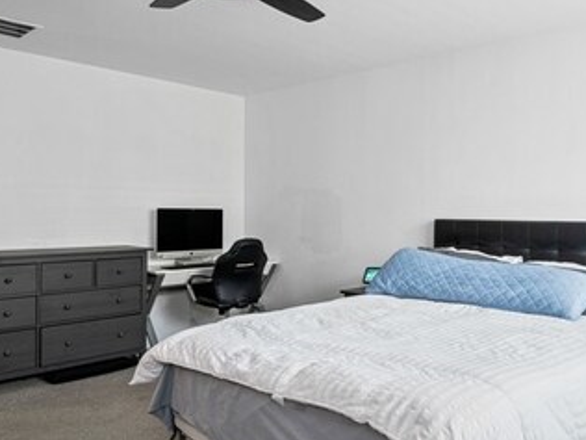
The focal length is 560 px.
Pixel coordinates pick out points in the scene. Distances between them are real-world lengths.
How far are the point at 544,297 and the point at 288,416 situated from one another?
64.2 inches

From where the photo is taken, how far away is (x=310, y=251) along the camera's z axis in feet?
17.1

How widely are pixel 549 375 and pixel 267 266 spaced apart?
391 cm

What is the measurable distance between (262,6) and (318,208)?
2163mm

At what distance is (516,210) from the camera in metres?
3.73

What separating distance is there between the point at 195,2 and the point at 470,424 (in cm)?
284

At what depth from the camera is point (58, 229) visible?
15.5ft

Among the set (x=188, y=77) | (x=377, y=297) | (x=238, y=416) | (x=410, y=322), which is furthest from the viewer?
(x=188, y=77)

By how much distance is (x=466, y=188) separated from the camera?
4.02 m

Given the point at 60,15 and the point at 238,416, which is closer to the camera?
the point at 238,416

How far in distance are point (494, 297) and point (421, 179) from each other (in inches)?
59.2

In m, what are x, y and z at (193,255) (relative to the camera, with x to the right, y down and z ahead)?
(-0.92, 0.33, 5.45)

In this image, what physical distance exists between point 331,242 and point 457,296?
77.2 inches

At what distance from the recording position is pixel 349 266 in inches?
191

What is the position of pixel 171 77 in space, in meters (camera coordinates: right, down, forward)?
(-1.07, -1.28, 5.15)

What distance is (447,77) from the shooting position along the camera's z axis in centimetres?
414

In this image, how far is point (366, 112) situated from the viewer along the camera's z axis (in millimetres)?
4729

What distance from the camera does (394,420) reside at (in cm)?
153

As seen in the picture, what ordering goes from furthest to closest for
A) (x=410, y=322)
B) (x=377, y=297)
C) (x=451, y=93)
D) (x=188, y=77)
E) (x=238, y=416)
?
(x=188, y=77)
(x=451, y=93)
(x=377, y=297)
(x=410, y=322)
(x=238, y=416)

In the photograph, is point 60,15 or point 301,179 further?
point 301,179

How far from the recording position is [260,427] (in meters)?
1.97

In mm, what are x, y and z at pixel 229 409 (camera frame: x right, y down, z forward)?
(-227, 699, 2106)
